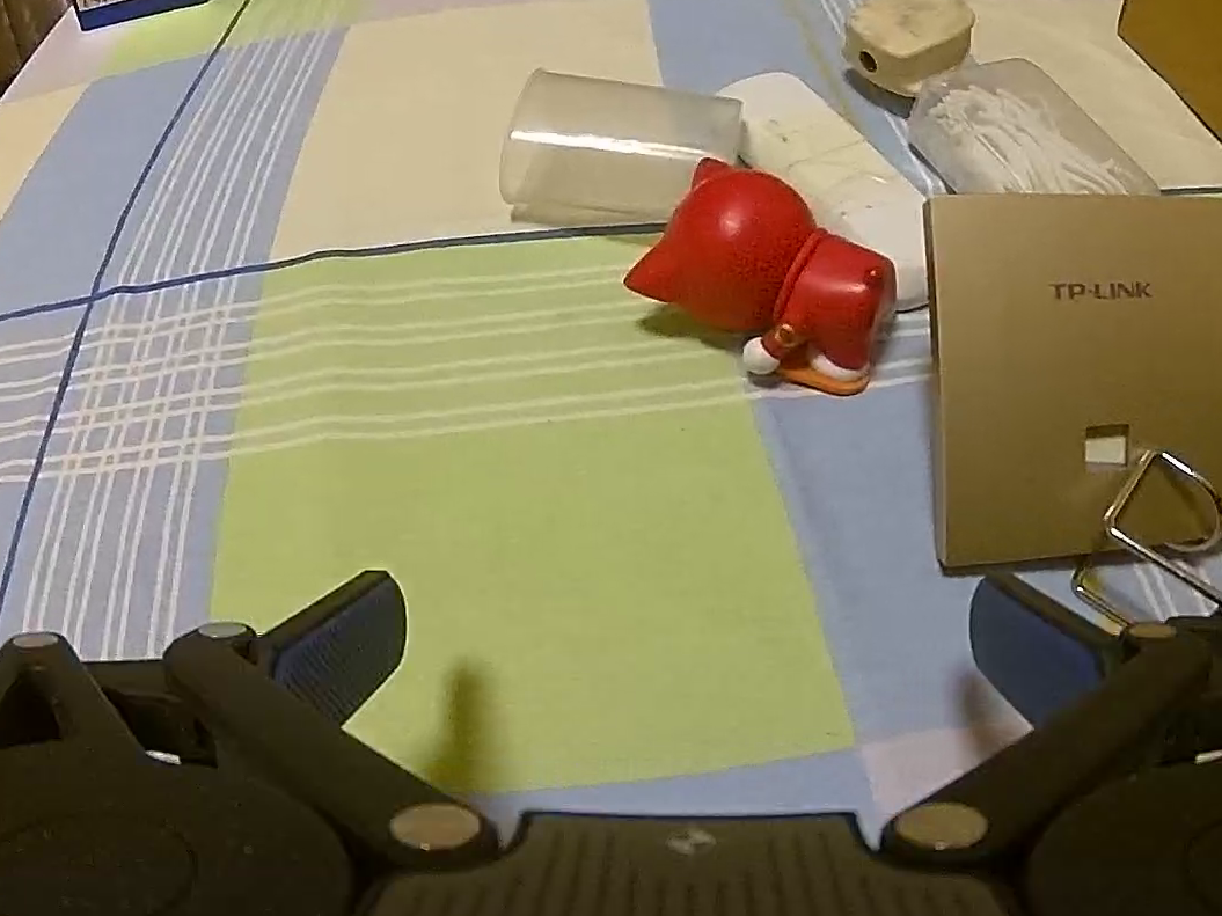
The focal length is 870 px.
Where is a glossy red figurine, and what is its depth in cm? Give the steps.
Position in the image: (745, 259)
Endpoints: (674, 212), (875, 352)
Size in pixels = sqrt((875 - 674)**2 + (352 - 212)**2) = 245 px
Actual size ~ 6.6 cm
Depth = focal length * actual size / size in pixels = 870 * 6.6 / 245 = 23.4 cm
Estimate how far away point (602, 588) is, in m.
0.20
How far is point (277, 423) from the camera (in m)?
0.22
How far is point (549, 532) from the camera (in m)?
0.20
